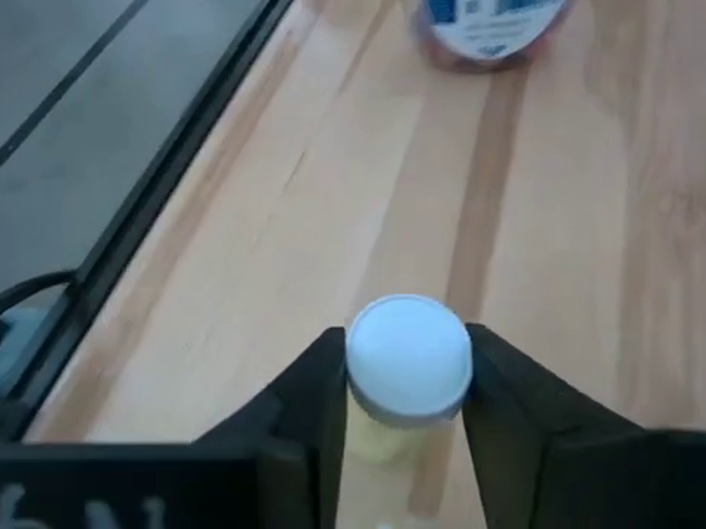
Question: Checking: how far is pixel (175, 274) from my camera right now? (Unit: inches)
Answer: 7.6 in.

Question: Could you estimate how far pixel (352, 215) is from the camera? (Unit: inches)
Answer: 7.6 in.

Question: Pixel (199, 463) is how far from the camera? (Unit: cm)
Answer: 3.6 cm.

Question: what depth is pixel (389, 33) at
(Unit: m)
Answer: 0.255 m.

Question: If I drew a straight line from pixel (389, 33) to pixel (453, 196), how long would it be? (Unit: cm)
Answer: 11.7 cm.

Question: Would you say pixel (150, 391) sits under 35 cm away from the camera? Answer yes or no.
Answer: Yes.

